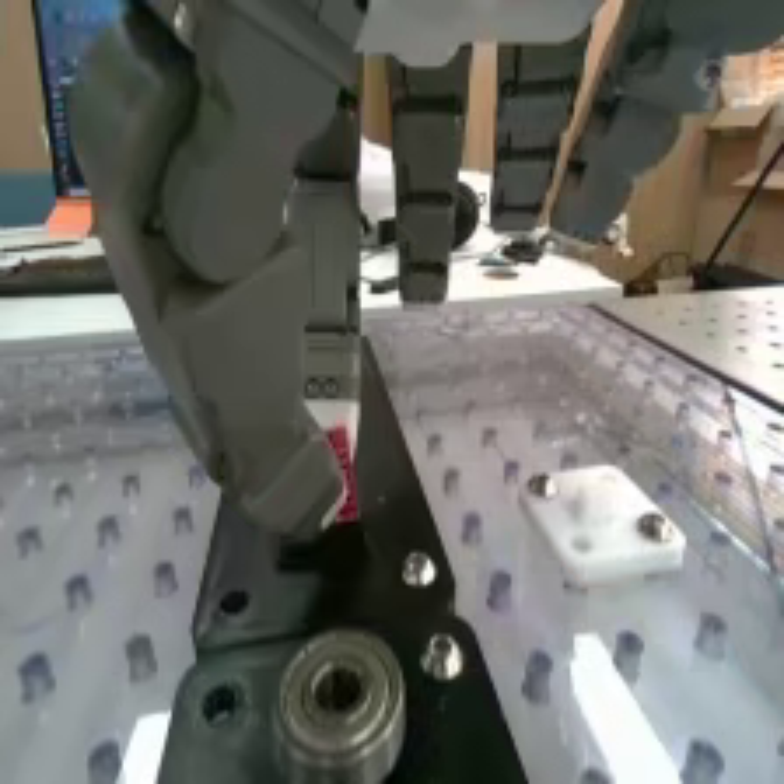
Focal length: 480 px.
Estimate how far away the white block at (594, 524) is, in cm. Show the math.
Real size ≈ 3.7 cm
Edges: (542, 533), (663, 513)
Size in pixels = √((663 - 542)² + (533 - 513)²) = 123 px
Distance = focal length × real size / size in pixels = 480 × 3.7 / 123 = 14.4 cm
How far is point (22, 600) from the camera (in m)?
0.140
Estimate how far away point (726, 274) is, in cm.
215.3
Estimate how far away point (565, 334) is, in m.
0.321
